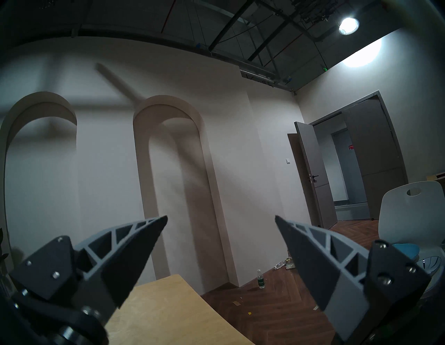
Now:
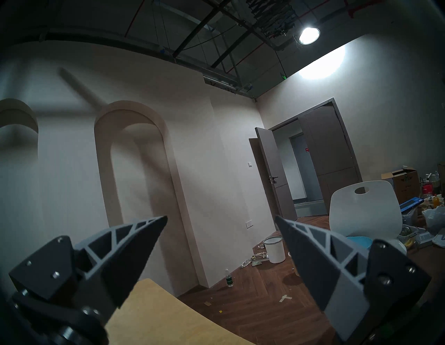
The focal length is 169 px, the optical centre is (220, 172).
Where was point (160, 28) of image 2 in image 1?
[195, 24]
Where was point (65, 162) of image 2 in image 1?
[104, 154]
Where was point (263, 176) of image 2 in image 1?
[302, 174]
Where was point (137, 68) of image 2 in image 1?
[174, 63]
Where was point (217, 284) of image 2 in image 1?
[248, 284]
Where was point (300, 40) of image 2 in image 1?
[340, 30]
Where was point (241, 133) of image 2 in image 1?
[279, 128]
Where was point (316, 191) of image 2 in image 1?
[359, 193]
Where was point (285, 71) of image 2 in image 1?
[326, 62]
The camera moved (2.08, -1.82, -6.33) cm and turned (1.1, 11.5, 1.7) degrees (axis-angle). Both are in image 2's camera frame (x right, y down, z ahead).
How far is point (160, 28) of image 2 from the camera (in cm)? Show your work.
Same point in image 1: (195, 24)
Lens distortion: too large to triangulate
Estimated depth ~ 335.2 cm
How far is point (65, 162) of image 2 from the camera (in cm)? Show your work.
Same point in image 1: (104, 154)
Lens distortion: too large to triangulate
Estimated depth ~ 120.1 cm
